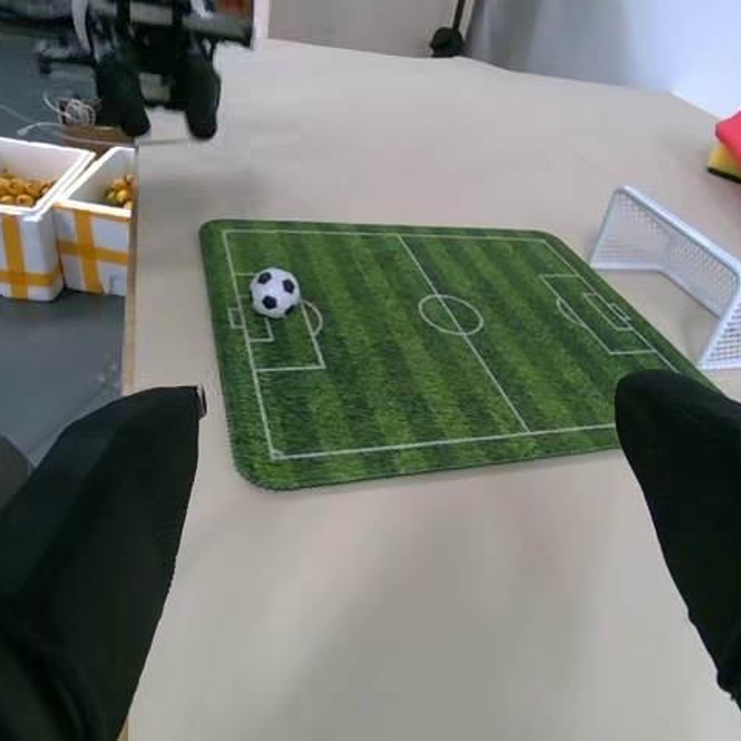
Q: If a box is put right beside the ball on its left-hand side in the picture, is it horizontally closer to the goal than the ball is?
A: no
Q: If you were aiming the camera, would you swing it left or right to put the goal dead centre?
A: right
